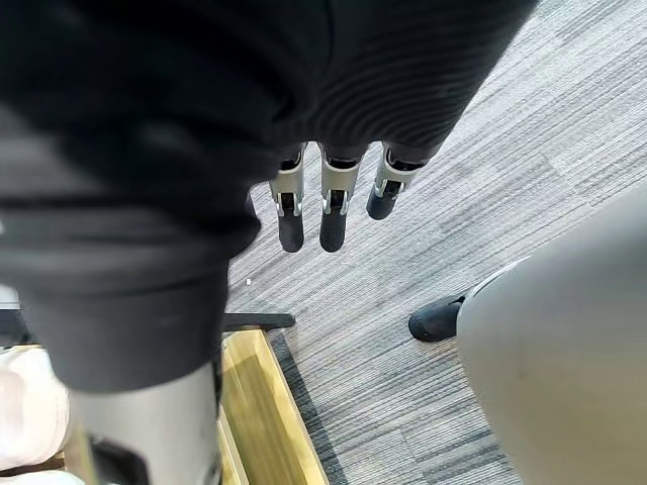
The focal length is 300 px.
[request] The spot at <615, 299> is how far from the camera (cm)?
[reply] 7.8 cm
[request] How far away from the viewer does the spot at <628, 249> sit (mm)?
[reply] 79 mm
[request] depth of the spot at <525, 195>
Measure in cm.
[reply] 49.3 cm
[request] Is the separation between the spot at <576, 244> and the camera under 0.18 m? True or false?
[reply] true
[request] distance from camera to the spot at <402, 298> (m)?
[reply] 0.552 m
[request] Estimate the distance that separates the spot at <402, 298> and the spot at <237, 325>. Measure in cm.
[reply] 29.4 cm
